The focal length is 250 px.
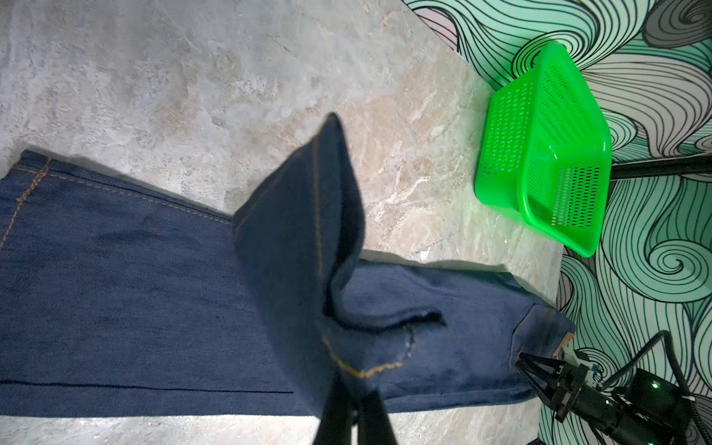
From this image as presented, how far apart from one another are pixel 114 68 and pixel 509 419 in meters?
0.853

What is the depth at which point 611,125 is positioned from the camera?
0.544 m

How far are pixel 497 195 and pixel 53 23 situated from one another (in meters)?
0.508

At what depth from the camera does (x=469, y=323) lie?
17.25 inches

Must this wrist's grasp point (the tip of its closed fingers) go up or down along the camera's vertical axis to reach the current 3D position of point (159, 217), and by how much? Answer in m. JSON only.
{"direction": "up", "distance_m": 0.060}

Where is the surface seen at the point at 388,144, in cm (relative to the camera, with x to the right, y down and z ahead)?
(5.1, -10.7, 33.9)

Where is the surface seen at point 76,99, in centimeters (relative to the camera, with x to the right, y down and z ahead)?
(-19.9, -8.8, 18.1)

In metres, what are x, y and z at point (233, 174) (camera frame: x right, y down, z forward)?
(-0.113, -0.048, 0.239)

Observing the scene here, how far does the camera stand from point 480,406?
507 mm

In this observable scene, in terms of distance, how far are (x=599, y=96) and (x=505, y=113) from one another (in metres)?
0.233

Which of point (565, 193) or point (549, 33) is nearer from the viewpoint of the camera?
point (549, 33)

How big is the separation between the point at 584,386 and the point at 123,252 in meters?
0.710

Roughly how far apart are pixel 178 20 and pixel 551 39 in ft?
1.641

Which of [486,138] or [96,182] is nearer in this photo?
[96,182]

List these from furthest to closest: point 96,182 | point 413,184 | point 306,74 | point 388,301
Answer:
point 413,184, point 388,301, point 306,74, point 96,182

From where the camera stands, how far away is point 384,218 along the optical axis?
0.342 metres

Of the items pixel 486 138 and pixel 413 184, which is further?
pixel 486 138

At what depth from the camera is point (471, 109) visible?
0.432 metres

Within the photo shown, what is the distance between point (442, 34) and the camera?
39.2cm

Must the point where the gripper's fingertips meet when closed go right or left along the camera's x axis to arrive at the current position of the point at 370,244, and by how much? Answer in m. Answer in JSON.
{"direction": "right", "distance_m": 0.027}

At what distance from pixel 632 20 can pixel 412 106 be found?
1.023 ft

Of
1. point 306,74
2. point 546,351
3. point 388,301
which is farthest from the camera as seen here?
point 546,351

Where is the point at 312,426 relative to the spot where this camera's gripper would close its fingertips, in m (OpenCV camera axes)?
(-0.045, 0.172, 0.207)

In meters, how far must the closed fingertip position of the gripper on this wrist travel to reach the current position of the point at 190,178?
0.211

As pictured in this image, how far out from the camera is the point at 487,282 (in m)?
0.441

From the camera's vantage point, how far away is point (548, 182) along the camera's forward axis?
599 millimetres

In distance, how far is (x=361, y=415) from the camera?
0.222 ft
